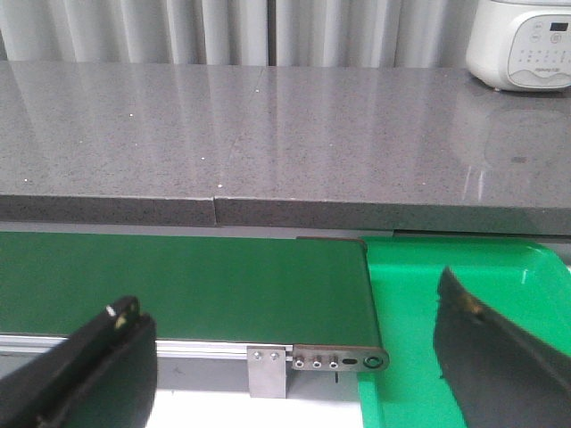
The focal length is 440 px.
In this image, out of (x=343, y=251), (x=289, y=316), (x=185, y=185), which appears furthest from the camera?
(x=185, y=185)

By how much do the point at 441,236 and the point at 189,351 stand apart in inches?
13.56

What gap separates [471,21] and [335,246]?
2.732 ft

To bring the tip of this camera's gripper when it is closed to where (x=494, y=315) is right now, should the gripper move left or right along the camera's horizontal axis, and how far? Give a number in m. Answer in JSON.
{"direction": "right", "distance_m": 0.043}

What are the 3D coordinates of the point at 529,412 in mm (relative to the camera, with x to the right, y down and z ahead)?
(42, 35, 74)

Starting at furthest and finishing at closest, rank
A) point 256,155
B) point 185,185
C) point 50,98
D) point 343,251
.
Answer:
point 50,98, point 256,155, point 185,185, point 343,251

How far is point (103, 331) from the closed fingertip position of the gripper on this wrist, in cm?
4.7

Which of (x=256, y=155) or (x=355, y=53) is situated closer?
(x=256, y=155)

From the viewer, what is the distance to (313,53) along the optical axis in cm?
108.6

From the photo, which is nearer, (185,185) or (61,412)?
(61,412)

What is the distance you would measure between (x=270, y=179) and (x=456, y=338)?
48.0 centimetres

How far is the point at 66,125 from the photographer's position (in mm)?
737

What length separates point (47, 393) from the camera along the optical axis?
2.82 inches

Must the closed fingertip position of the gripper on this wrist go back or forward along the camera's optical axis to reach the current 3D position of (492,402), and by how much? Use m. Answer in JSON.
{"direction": "back", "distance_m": 0.029}

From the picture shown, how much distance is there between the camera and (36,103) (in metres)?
0.831

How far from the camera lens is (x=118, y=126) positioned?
0.734m

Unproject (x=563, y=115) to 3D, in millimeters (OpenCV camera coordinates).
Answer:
(495, -156, 782)

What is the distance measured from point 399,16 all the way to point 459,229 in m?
0.707

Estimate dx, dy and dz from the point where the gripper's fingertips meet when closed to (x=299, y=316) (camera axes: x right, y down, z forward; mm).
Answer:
(12, 72, 287)

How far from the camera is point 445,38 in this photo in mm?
1074

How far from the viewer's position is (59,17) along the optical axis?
1.081m

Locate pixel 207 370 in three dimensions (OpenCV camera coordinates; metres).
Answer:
(-0.075, 0.166, 0.438)

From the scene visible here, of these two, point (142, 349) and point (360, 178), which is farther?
point (360, 178)

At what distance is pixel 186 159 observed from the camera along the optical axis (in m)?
0.627

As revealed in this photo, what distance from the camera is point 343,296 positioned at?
426 mm

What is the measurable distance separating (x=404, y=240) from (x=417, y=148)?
173 millimetres

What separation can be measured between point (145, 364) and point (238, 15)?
106.8cm
